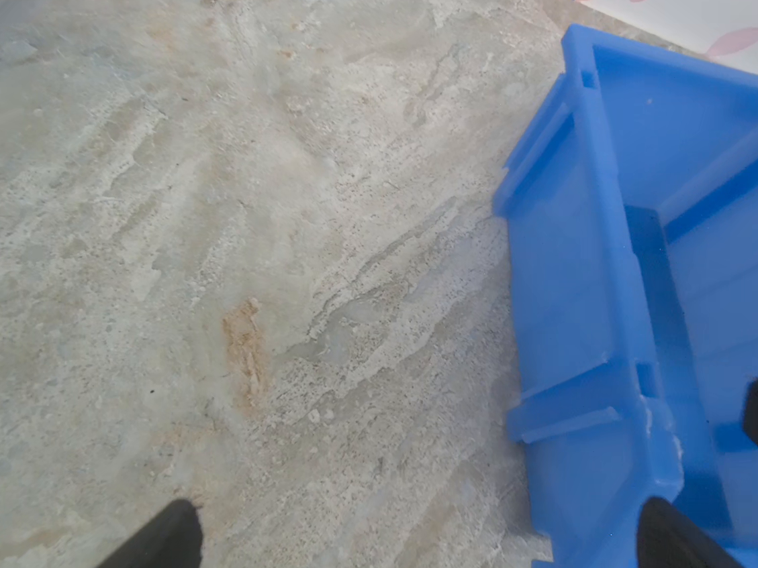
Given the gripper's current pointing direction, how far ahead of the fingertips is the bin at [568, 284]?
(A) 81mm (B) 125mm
(B)
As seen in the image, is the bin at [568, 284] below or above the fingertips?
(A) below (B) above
(B)
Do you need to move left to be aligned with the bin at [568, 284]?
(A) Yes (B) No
(B)
